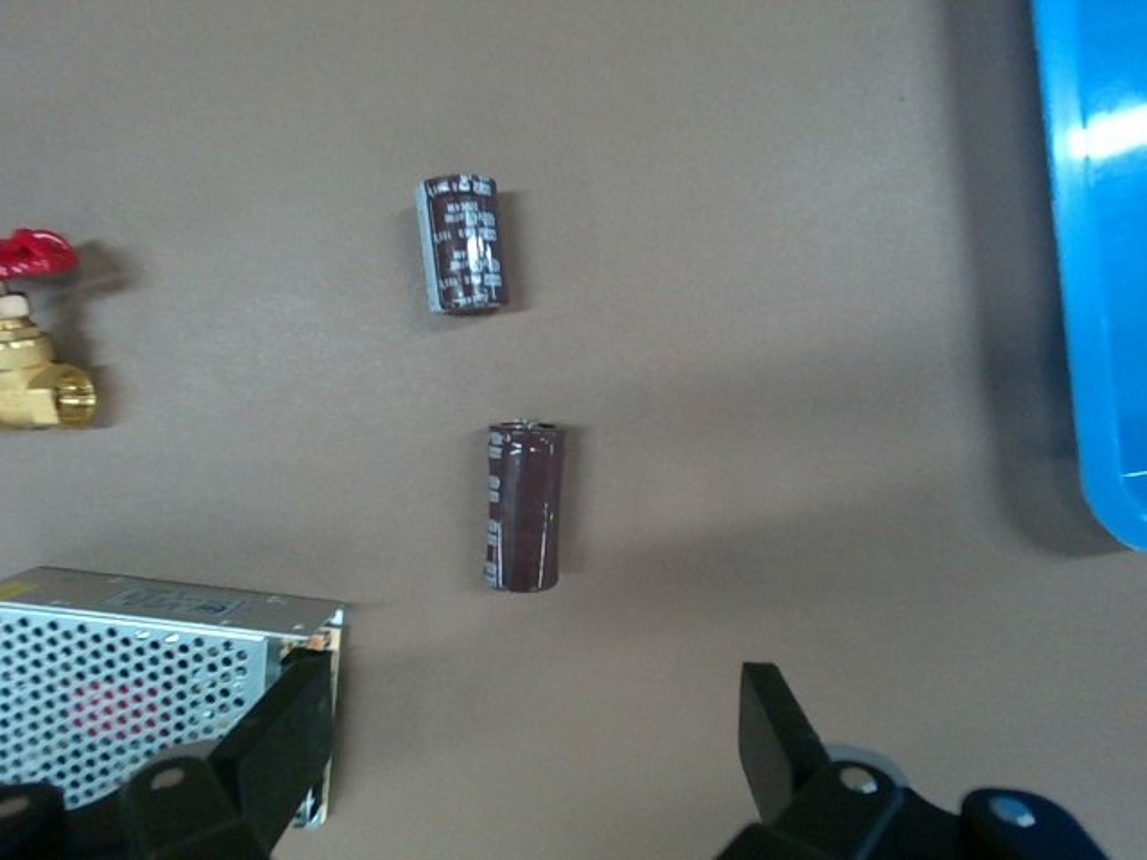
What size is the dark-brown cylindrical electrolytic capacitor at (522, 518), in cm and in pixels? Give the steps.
Physical size ~ 6.4 cm
Edges: (519, 591), (527, 421)
Apparent size = sqrt((527 - 519)**2 + (591 - 421)**2) = 170 px
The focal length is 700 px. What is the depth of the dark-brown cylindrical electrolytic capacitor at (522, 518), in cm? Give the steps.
Depth = focal length * physical size / apparent size = 700 * 6.4 / 170 = 26.4 cm
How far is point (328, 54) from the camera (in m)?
0.27
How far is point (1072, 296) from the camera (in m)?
0.24
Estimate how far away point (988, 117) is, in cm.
27.0
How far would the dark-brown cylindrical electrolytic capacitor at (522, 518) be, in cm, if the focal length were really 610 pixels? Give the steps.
Depth = focal length * physical size / apparent size = 610 * 6.4 / 170 = 23.0 cm
